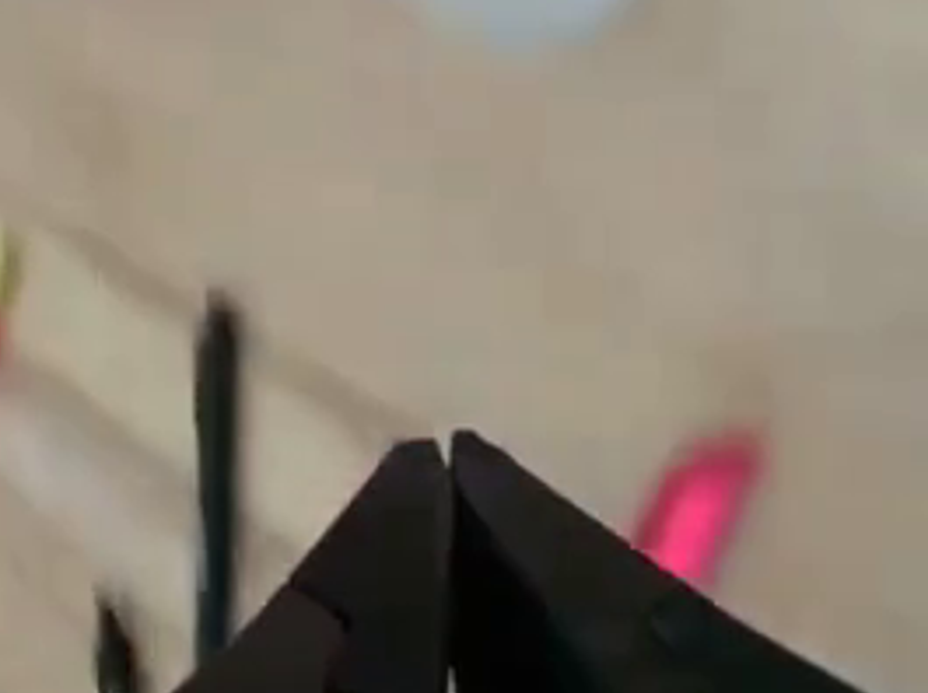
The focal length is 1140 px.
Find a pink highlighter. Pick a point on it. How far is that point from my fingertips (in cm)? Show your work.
Where the fingertips would meet: at (437, 481), depth ≈ 10.9 cm
Pink highlighter: at (684, 533), depth ≈ 25.2 cm
Forward = object depth - fingertip depth = 25.2 - 10.9 = 14.3 cm
Right of the fingertips ≈ 6.9 cm
Down from the fingertips ≈ 3.6 cm
Distance = √(forward² + right² + down²) = √(14.3² + 6.9² + 3.6²) = 16.3 cm
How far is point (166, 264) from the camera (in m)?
0.342
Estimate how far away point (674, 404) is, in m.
0.258
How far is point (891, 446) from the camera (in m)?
0.234
